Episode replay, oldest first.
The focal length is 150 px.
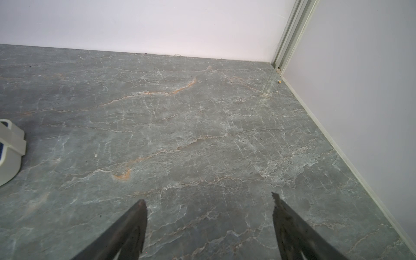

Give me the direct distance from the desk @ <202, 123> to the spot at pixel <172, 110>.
5.7 centimeters.

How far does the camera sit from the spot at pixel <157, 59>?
35.9 centimeters.

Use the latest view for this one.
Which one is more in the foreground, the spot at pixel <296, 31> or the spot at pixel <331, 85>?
The spot at pixel <331, 85>.

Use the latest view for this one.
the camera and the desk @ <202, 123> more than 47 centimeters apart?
No.

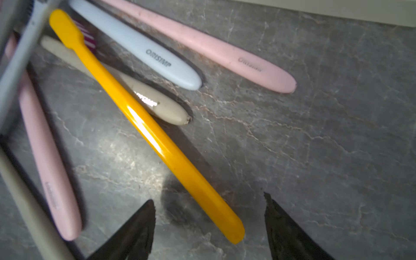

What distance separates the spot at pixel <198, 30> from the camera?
10.4 centimeters.

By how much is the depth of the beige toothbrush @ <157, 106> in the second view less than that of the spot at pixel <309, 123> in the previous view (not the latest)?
17.3 centimeters.

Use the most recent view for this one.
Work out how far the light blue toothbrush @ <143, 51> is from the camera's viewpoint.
9.8 centimeters.

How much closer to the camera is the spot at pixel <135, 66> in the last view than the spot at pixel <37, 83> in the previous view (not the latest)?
14.8 centimeters.

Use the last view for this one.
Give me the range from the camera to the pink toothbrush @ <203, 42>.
10.0 centimeters.

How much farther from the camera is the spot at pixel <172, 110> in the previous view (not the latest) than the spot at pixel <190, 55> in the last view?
14.2 centimeters.

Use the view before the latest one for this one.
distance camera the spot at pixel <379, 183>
20.4 centimeters.

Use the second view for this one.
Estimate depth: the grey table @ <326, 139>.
10.4 centimeters.

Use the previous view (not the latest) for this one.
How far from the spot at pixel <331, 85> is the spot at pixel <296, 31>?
17.6 centimeters.

